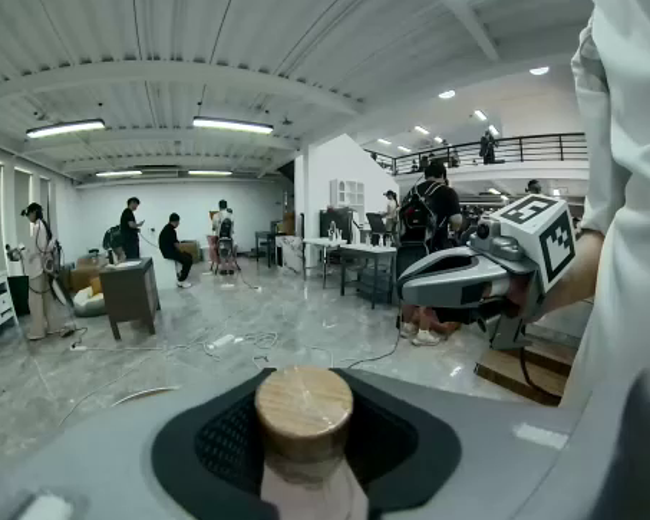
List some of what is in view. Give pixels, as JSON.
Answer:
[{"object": "round wooden lid", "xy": [303, 408]}]

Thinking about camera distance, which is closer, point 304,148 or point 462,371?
point 462,371

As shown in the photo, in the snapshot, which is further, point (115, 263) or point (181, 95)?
point (181, 95)

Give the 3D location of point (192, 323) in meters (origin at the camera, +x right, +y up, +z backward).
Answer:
(-1.547, -0.757, -2.206)

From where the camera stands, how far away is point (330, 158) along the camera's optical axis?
17.475 ft

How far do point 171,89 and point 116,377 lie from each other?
328.9 cm

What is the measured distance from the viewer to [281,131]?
3899mm

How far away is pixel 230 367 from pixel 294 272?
3.21m

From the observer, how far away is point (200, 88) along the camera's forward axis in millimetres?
2101

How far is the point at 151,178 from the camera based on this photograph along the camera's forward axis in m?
4.78

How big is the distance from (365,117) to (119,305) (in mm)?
3953

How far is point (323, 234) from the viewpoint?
14.797 ft

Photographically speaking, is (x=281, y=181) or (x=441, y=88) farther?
(x=281, y=181)

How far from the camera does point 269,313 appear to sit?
2.66 metres

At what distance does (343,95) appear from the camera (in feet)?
8.82

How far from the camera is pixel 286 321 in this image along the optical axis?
2488 mm

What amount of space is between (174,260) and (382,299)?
360.4cm

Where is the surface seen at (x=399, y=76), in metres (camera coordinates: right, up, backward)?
(0.974, 2.245, -2.203)
